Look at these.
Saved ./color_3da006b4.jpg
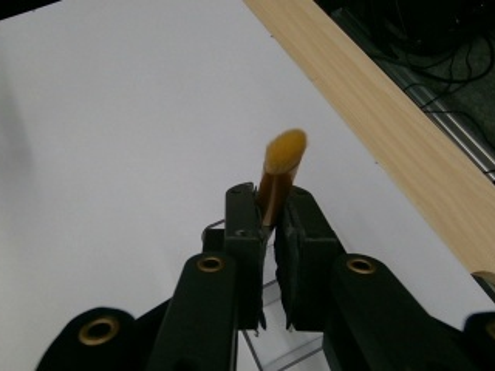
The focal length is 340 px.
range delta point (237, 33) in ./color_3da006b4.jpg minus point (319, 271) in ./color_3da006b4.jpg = 335 millimeters
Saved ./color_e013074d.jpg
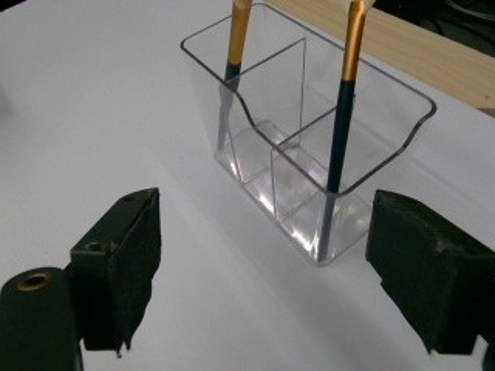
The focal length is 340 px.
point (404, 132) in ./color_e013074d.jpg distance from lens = 174 millimeters
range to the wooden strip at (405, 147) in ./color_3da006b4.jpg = 370 millimeters
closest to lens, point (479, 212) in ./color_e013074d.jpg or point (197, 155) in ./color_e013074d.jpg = point (479, 212) in ./color_e013074d.jpg
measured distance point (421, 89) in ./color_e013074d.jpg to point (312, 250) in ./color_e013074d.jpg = 193 millimeters
